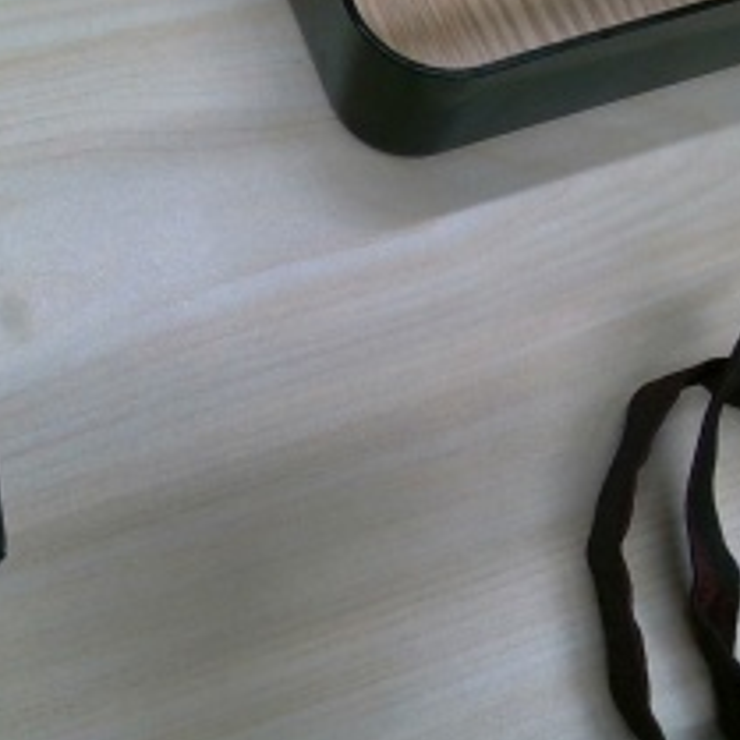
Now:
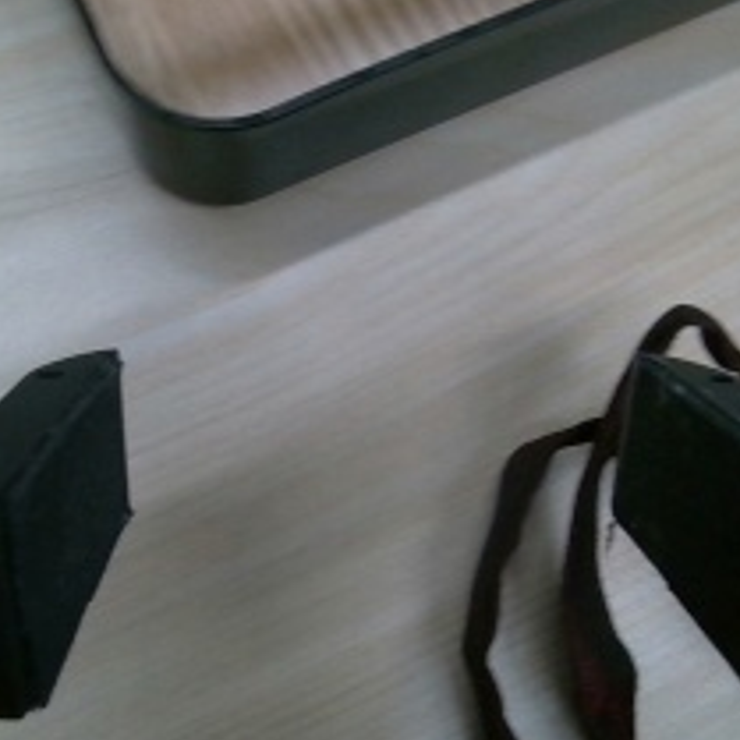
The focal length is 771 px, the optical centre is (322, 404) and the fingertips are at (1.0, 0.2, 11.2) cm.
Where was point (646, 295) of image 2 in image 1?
out of view
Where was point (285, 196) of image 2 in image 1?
[455, 155]
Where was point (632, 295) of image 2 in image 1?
out of view
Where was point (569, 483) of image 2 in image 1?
[688, 420]
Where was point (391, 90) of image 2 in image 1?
[555, 72]
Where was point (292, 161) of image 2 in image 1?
[468, 124]
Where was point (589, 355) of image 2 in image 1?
[709, 314]
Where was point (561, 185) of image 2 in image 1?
[691, 171]
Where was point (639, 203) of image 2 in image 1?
out of view
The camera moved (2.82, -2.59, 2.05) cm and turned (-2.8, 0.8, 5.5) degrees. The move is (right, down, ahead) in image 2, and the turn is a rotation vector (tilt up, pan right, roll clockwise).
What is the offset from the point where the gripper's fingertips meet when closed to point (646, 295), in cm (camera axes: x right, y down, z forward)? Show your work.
In image 1: out of view, so can't triangulate
Depth by eye ≈ 14.8 cm
Right of the camera = (x - centre x) * depth / focal length = (646 - 322) * 14.8 / 771 = 6.2 cm
Down from the camera = (y - centre y) * depth / focal length = (295 - 404) * 14.8 / 771 = -2.1 cm
Offset = (right, down, depth) - fingertips = (6.2, -2.1, 14.8) - (1.0, 0.2, 11.2) = (5.2, -2.3, 3.6) cm
Is that point where the fingertips would close? no
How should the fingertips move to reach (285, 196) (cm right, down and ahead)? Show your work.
In image 1: (455, 155)
Lens distortion: small
Corrected for the turn = (455, 155) rotated by (2.8, -0.8, -5.5) degrees = (420, 102)
Disparity in x = 420 - 285 = 135 px
Pixels from centre = 420 - 322 = 98 px
Depth = (focal length * move right - pixels from centre * move ahead) / disparity = (771 * 2.82 - 98 * 2.05) / 135 = (2174.22 - 200.9) / 135 = 1973.32 / 135 = 14.6 cm
Right of the camera = (x - centre x) * depth / focal length = (285 - 322) * 14.6 / 771 = -0.7 cm
Down from the camera = (y - centre y) * depth / focal length = (196 - 404) * 14.6 / 771 = -3.9 cm
Offset = (right, down, depth) - fingertips = (-0.7, -3.9, 14.6) - (1.0, 0.2, 11.2) = (-1.7, -4.1, 3.4) cm
Is that point where the fingertips would close? no
